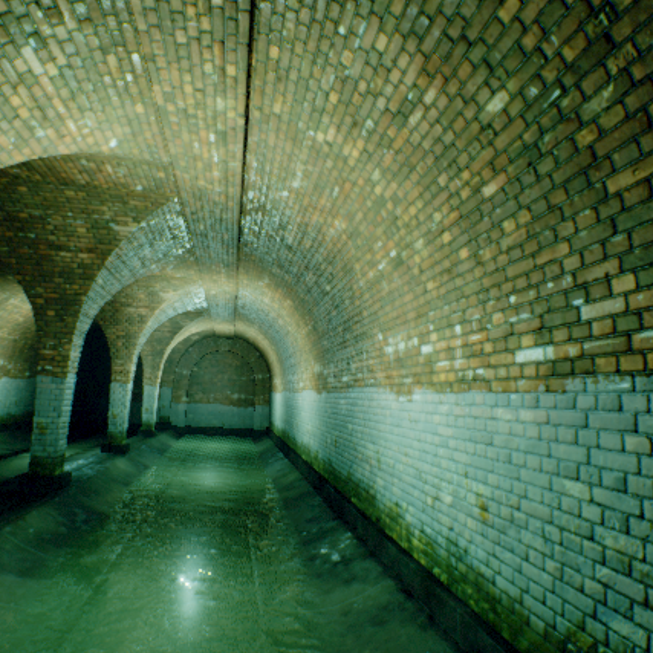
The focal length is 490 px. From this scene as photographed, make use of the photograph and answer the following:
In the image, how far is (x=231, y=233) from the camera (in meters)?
7.79

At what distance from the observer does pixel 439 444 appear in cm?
439

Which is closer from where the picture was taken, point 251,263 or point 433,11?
point 433,11

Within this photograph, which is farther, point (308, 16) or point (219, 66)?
point (219, 66)

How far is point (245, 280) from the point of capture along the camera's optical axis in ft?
37.0

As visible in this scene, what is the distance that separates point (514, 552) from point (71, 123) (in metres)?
4.95

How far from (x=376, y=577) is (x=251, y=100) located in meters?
4.76

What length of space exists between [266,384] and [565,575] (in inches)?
810

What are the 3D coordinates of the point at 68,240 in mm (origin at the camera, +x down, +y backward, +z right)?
(-1318, -7177, -3997)

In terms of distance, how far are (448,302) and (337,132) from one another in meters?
1.79

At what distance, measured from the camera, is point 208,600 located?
16.5 feet

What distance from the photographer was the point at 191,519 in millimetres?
8188

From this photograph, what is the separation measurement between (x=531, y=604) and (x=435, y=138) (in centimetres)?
307

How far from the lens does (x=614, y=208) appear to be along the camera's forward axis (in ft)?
8.11

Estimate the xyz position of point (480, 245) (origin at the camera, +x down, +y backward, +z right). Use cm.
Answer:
(-58, -363, 108)

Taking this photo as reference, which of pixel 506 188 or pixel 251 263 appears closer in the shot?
pixel 506 188

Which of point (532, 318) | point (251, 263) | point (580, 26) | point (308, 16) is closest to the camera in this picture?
point (580, 26)

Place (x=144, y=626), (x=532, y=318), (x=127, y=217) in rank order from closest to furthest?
1. (x=532, y=318)
2. (x=144, y=626)
3. (x=127, y=217)

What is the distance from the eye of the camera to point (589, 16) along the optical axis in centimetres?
226

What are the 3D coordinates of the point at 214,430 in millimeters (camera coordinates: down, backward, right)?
(4872, -22433, -5331)

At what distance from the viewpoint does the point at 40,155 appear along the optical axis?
4.41 m

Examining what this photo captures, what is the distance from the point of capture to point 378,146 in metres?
4.17

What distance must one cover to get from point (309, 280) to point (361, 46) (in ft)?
16.9
